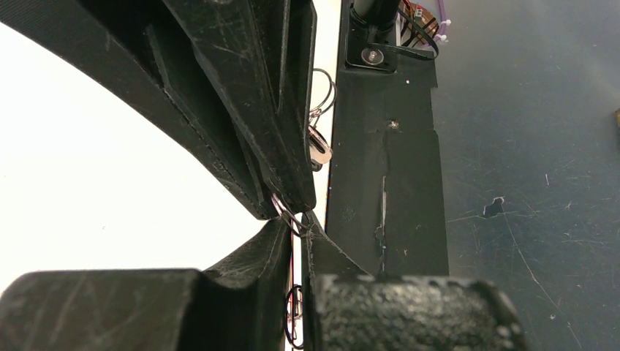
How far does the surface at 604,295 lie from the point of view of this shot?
13.3 inches.
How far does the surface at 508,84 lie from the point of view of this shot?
17.3 inches.
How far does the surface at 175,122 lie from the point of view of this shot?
3.5 inches.
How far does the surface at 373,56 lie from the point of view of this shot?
16.7 inches.
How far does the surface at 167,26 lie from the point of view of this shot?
3.2 inches.
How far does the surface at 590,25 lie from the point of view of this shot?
19.9 inches.
